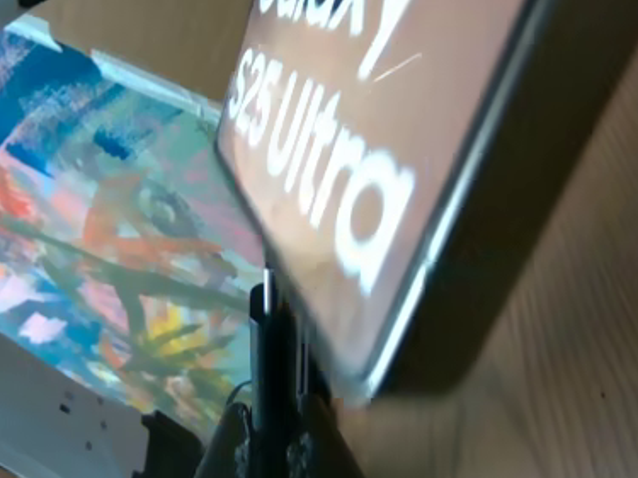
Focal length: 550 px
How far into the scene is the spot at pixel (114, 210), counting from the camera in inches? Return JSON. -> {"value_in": 38.3}
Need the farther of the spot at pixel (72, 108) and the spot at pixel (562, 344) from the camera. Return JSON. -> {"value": "spot at pixel (72, 108)"}
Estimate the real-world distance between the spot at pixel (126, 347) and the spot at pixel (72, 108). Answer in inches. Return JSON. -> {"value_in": 27.2}
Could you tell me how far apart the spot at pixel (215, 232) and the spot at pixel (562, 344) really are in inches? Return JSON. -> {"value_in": 30.9}
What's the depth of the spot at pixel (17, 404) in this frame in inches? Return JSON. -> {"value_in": 11.9}
